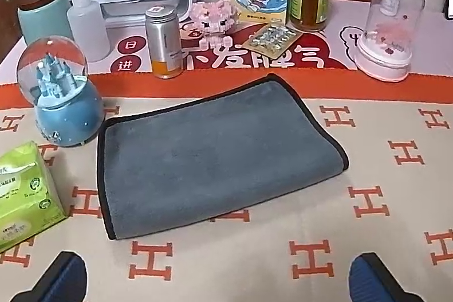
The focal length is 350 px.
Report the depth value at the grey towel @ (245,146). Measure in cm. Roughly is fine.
It's 44 centimetres away.

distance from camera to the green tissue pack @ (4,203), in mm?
It's about 343 millimetres away.

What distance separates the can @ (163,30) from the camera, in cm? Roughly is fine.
49 centimetres.

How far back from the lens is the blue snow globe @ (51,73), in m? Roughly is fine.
It's about 0.41 metres away.

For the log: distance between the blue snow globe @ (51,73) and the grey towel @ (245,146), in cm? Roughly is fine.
27 centimetres

